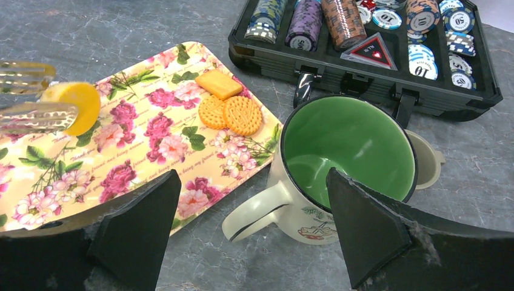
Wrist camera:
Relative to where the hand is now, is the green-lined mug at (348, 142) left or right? right
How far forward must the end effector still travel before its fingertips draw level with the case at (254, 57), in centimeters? 21.1
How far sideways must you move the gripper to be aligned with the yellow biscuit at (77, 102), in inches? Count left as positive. +6.8
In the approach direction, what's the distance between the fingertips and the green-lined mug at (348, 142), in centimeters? 7.9
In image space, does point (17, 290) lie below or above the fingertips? below
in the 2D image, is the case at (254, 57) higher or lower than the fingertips higher
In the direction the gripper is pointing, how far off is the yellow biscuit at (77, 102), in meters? 0.113
